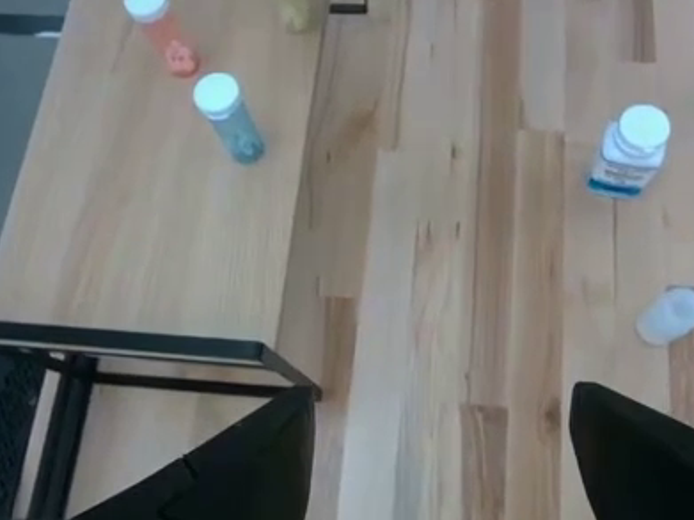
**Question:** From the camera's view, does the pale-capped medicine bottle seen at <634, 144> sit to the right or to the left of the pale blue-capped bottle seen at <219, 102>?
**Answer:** right

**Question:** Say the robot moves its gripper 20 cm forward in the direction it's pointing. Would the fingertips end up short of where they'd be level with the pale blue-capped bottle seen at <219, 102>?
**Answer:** yep

